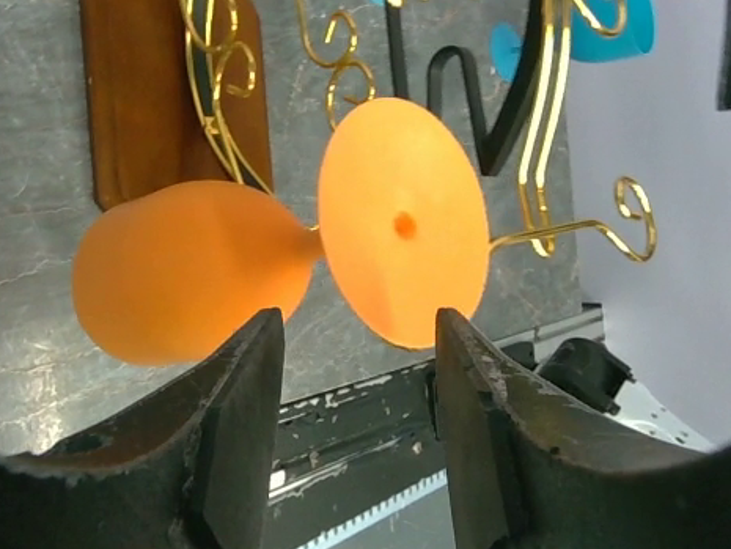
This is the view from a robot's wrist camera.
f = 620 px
Please report how much more distance separates the camera from the spot at (35,294) than from the spot at (164,200). Roughly is fine.
126 mm

Where along the depth axis is the spot at (90,32), counting from the camera? Roughly is fine.
378 mm

How much is the distance from the spot at (90,32) to the spot at (35,294)? Roughly is fine.
167 mm

Is the spot at (294,486) less than 300 mm from the camera? (yes/no)
no

How far off is the spot at (429,302) from whoever took this picture? Roughly is fine.
184 mm

Which is closer: the spot at (640,279), the spot at (286,526)?
the spot at (286,526)

